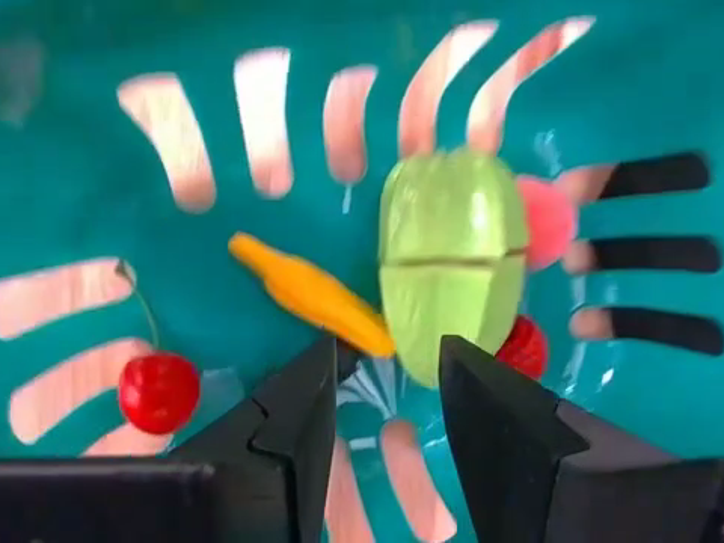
Operator: Along the tool's pointing axis, how far past the tip is the cherry near <159, 389>?
Robot: 1.2 inches along the approach axis.
Operator: how much do i slide the jaws over and up or down so they're lined up on the cherry near <159, 389>
Robot: Jog 2.7 inches left and 1.1 inches down.
